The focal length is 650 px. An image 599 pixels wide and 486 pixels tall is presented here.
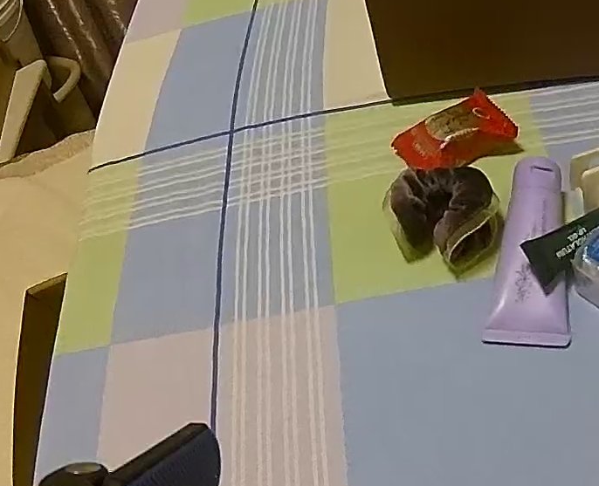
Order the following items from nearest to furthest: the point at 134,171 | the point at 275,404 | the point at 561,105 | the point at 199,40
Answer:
the point at 275,404 → the point at 561,105 → the point at 134,171 → the point at 199,40

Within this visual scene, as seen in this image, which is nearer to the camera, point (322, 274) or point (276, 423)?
point (276, 423)

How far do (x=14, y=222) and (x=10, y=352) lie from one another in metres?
0.241

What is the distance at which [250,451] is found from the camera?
1.056 ft

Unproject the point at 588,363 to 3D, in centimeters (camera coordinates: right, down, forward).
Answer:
(14.2, 6.0, 29.6)

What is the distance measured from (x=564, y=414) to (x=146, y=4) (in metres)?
0.586

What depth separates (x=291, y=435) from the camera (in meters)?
0.321

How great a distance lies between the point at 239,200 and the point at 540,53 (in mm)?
228

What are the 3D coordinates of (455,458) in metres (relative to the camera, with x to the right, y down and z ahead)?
(0.071, 0.102, 0.288)

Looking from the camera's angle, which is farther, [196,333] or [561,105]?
[561,105]

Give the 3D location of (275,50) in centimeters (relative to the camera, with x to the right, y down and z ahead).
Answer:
(-2.4, -16.3, 54.0)

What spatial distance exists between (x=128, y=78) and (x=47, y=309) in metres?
0.251

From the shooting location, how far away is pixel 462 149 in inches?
15.58

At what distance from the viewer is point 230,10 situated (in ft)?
1.973

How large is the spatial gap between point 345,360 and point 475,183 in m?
0.120

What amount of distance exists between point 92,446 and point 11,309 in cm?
56.2

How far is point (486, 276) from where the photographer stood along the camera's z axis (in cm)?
34.7

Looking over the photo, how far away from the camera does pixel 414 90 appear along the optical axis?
450 millimetres

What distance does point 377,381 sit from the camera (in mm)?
327

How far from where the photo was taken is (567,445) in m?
0.274

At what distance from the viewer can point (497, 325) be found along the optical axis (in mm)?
321

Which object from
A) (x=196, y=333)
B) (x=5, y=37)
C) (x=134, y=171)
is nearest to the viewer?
(x=196, y=333)
